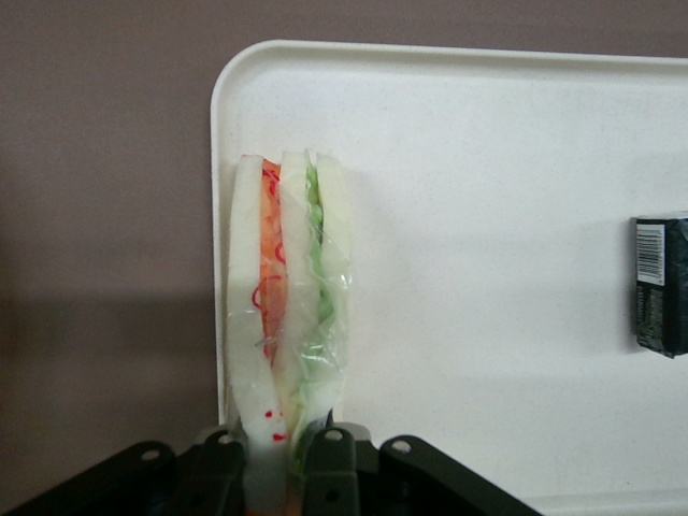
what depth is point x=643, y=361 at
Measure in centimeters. 24.4cm.
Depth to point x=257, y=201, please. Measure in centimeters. 16.7cm, roughly.
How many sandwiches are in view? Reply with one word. One
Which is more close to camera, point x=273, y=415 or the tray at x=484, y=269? Point x=273, y=415, I think.
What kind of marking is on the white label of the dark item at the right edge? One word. Barcode
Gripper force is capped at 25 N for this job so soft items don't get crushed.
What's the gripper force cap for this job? The gripper force is capped at 25 N.
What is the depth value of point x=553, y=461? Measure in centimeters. About 24.4cm.
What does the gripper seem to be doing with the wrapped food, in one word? Grasping
